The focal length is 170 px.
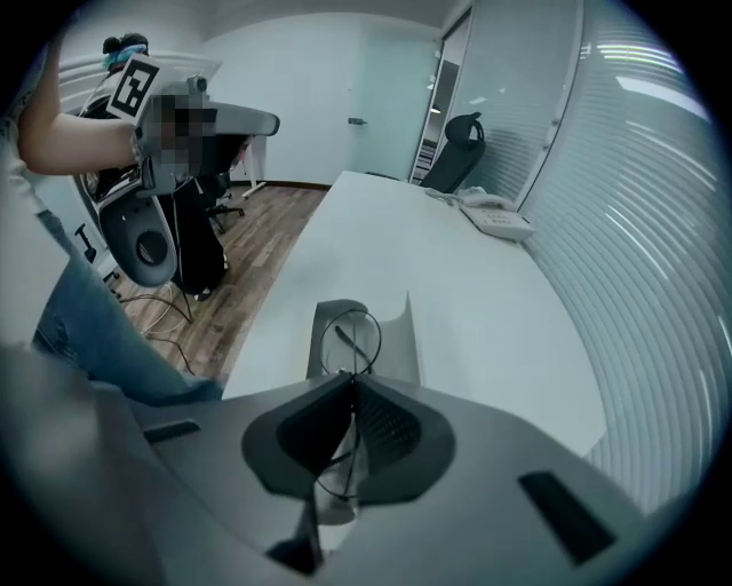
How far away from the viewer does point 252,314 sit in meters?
1.009

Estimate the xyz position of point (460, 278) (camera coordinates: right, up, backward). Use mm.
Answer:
(159, 21, -253)

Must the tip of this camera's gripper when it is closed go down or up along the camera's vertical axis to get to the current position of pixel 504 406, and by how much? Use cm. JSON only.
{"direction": "down", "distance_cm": 6.9}

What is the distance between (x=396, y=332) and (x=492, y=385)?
12.4 cm

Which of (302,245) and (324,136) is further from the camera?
(324,136)

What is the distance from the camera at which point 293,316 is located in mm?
172

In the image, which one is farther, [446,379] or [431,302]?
[431,302]

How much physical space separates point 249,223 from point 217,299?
3.454 ft

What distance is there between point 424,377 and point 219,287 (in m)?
1.462

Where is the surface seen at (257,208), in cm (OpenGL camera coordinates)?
(-130.4, 106.3, -189.6)

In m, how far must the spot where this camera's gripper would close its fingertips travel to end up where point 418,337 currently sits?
0.098

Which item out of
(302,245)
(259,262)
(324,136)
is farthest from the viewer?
(324,136)

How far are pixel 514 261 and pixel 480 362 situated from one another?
1.098 feet

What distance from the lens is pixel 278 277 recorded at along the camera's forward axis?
0.202 m

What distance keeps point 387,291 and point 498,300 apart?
0.624 ft

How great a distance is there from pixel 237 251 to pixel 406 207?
156.6cm

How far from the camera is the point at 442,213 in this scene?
43.4cm

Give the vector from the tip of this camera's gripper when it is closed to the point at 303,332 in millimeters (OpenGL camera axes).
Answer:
(-48, 14, -55)

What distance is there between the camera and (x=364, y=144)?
6.321 ft

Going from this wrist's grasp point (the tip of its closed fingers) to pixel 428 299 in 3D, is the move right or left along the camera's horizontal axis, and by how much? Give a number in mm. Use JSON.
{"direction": "right", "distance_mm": 95}

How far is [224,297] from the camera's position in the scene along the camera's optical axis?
1049mm

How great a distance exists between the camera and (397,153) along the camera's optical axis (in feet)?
6.497

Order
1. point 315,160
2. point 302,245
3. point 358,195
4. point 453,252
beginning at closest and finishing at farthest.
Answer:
point 302,245
point 453,252
point 358,195
point 315,160

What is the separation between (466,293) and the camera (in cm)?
23.2

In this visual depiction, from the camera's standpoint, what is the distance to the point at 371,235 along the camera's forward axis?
0.959 ft

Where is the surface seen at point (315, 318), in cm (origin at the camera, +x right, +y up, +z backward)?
(-4.6, -2.7, -17.2)

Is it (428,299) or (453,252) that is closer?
(428,299)
